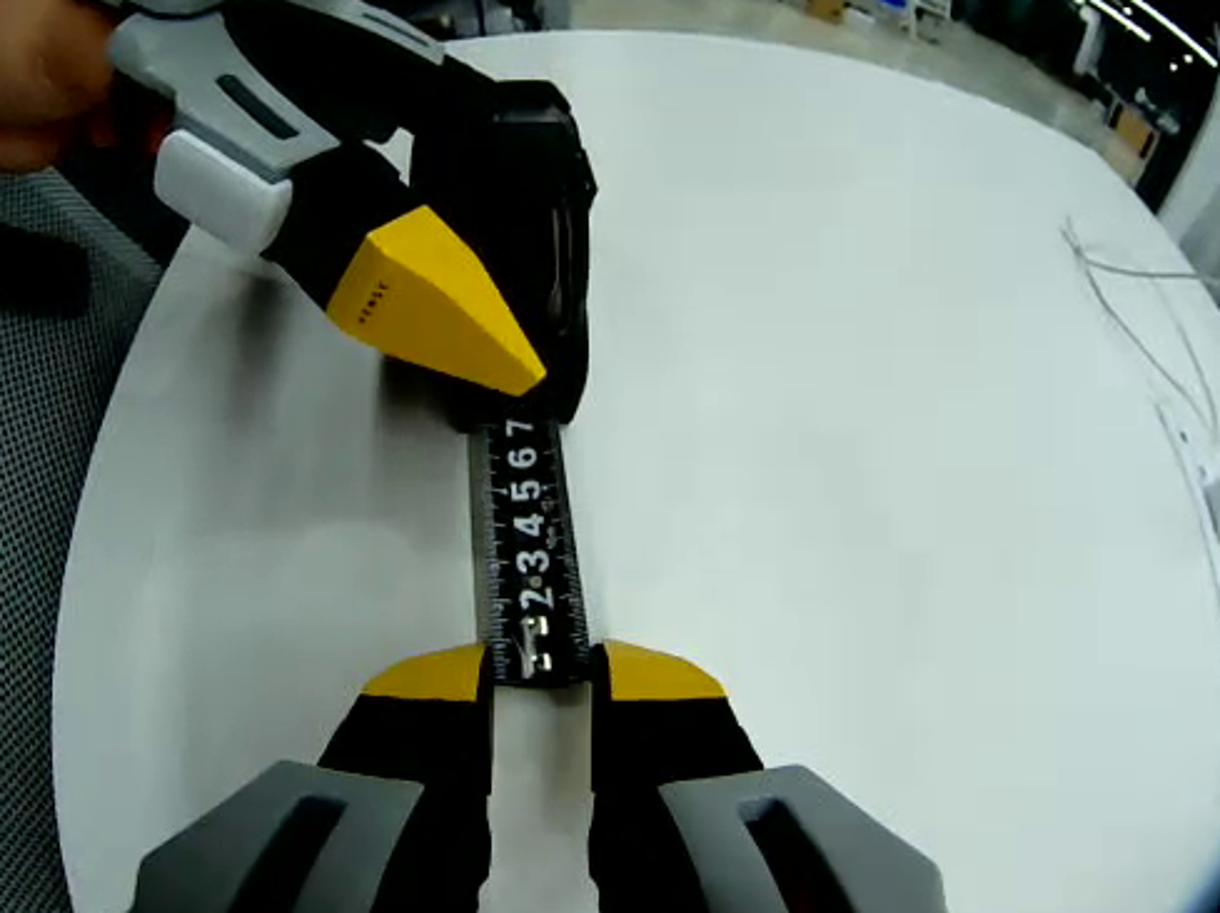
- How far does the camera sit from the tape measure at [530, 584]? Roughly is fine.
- 12 centimeters
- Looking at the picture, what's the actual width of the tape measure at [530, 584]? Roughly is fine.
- 2 centimeters
